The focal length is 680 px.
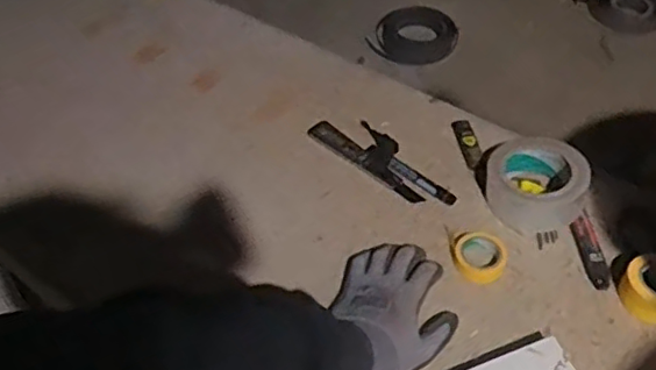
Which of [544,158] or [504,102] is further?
[504,102]

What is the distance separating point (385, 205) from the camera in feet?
2.67

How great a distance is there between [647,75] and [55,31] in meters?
1.89

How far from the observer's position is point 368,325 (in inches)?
26.48

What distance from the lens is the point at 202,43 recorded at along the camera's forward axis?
994mm

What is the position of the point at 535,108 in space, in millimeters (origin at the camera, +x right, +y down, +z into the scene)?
(665, -244, 2174)

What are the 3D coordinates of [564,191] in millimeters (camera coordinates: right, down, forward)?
(270, 7, 776)

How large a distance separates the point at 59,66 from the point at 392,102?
20.58 inches

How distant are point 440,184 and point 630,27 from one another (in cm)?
197.2

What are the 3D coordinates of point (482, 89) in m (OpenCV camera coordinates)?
(0.519, -0.323, 2.285)

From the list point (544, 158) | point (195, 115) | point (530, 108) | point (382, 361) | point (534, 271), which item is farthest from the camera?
point (530, 108)

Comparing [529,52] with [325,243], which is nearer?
[325,243]

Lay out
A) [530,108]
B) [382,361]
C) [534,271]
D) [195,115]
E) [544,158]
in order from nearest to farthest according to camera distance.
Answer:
[382,361] < [534,271] < [544,158] < [195,115] < [530,108]

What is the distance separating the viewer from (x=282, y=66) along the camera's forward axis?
99.0cm

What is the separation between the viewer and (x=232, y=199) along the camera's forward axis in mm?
761

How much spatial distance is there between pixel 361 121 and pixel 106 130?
0.43 m

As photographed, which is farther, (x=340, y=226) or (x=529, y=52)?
(x=529, y=52)

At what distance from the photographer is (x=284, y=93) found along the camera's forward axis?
977mm

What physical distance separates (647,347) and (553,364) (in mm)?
116

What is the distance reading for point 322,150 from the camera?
886 millimetres

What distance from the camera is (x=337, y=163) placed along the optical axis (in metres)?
0.87

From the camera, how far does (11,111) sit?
106.4cm

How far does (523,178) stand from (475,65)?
5.250 ft
